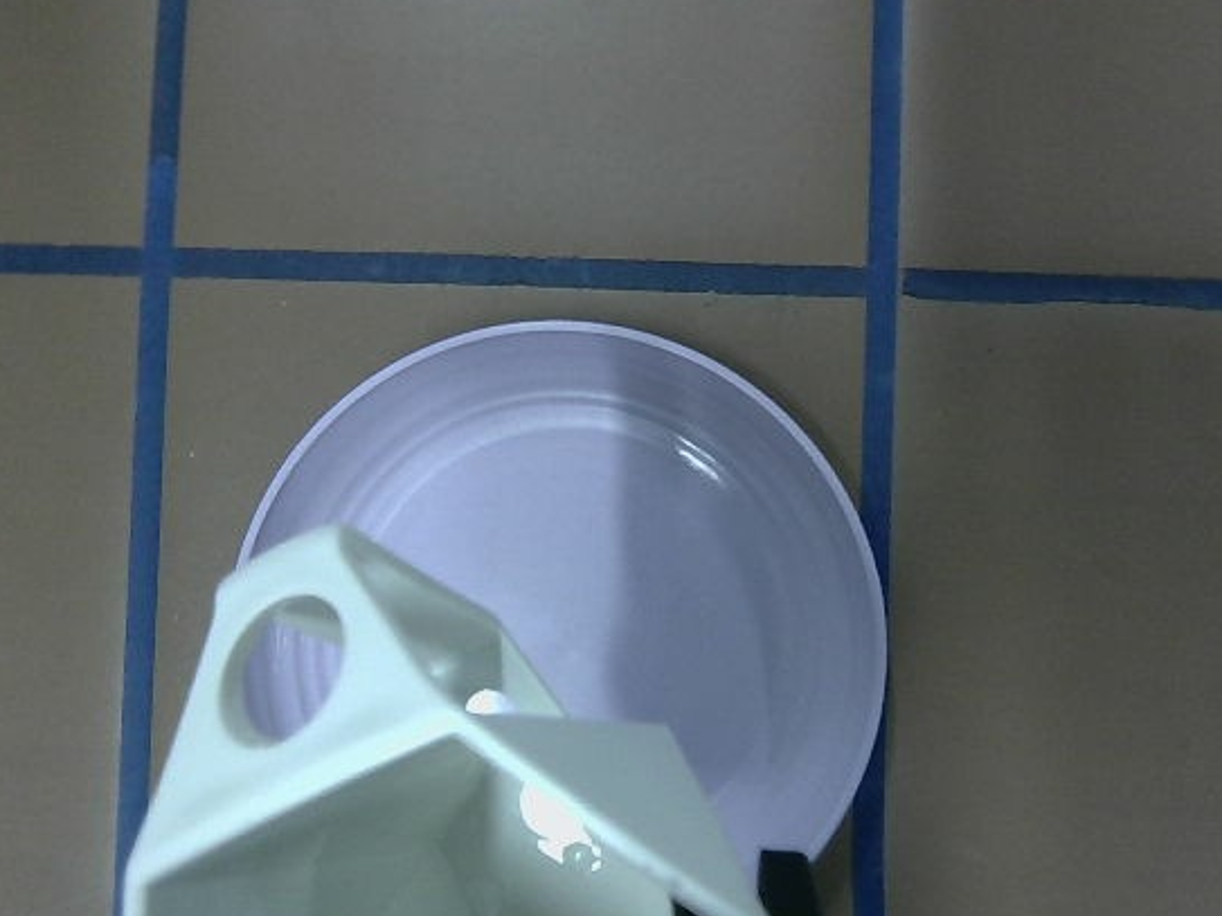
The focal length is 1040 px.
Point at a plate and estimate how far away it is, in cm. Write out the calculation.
Position in the image: (586, 478)
Edges: (358, 387), (879, 704)
Size in pixels = sqrt((879 - 358)^2 + (704 - 387)^2) = 610 px
Physical size: about 18.4 cm
Distance from the camera = focal length * physical size / size in pixels = 1040 * 18.4 / 610 = 31.4 cm
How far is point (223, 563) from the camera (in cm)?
34.1
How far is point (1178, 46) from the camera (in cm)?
34.2
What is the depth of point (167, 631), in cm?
34.1
